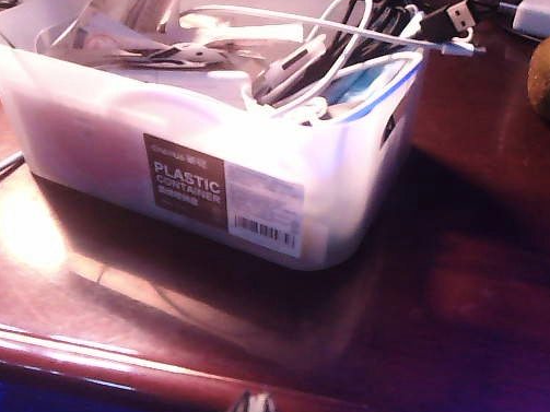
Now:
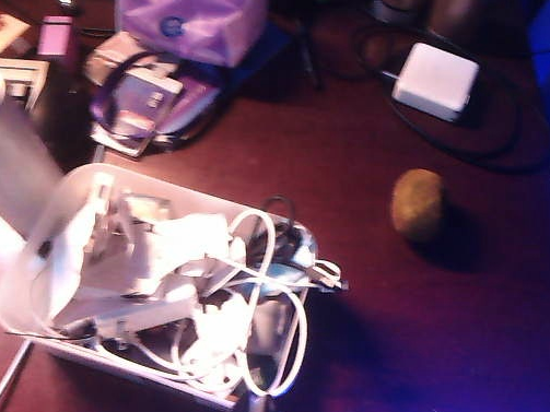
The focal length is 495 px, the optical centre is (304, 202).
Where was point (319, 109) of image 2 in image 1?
hidden
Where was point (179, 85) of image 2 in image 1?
hidden
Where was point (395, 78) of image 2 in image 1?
[515, 8]
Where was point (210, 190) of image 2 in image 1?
hidden
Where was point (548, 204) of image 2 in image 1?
out of view
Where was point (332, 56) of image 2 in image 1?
[436, 2]
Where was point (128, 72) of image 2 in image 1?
out of view
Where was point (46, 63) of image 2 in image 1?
out of view
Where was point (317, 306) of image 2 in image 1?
[419, 173]
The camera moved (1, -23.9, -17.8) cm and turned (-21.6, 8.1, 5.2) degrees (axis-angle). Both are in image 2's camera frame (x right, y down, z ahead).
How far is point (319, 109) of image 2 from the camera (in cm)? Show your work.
Match in image 1: hidden, so can't triangulate
Depth ≈ 58.3 cm
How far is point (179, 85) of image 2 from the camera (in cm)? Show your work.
Match in image 1: hidden, so can't triangulate
Depth ≈ 56.8 cm
